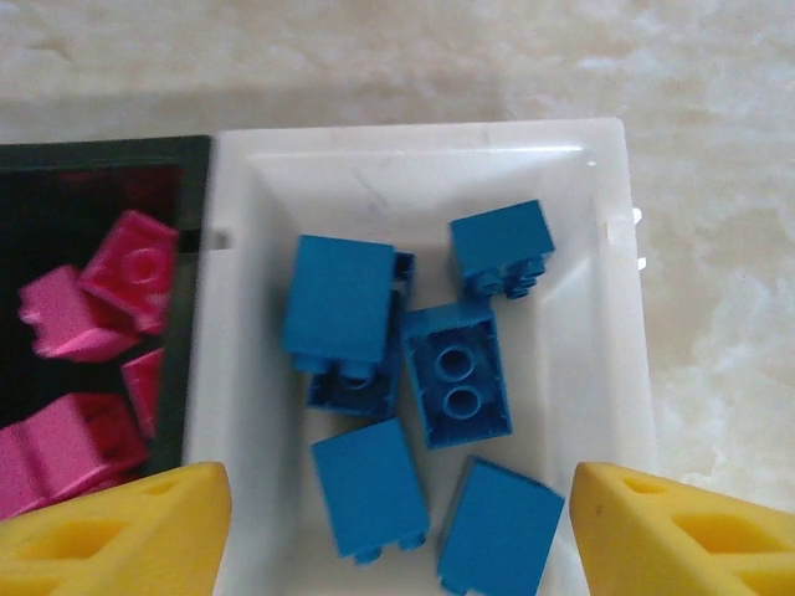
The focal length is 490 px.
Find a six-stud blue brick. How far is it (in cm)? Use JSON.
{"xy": [340, 291], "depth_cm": 15.5}
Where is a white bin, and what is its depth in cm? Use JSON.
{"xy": [390, 185], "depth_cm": 15.9}
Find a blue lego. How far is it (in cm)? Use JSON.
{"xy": [501, 527], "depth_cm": 15.9}
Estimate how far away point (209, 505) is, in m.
0.09
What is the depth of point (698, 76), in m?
0.23
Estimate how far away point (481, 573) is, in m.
0.16
